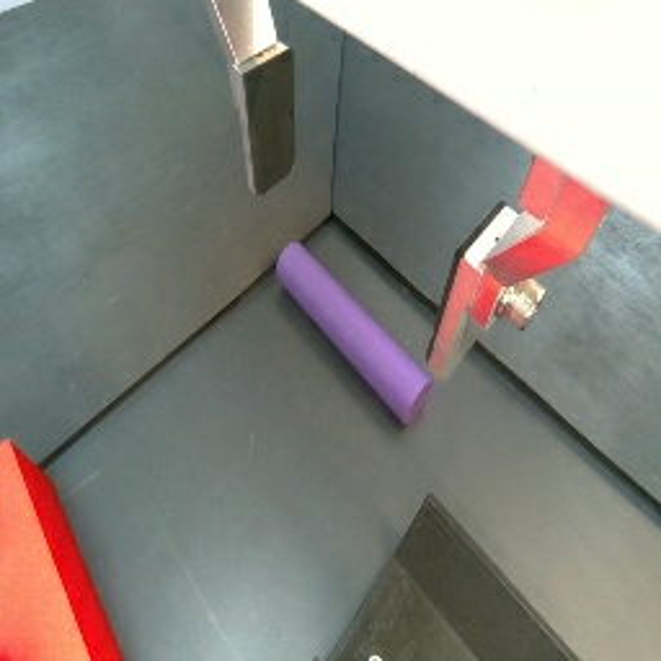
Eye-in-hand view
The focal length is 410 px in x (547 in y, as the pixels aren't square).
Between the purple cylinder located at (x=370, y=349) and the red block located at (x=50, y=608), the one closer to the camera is the red block.
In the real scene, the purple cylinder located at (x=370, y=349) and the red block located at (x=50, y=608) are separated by 8.9 inches, point to point.
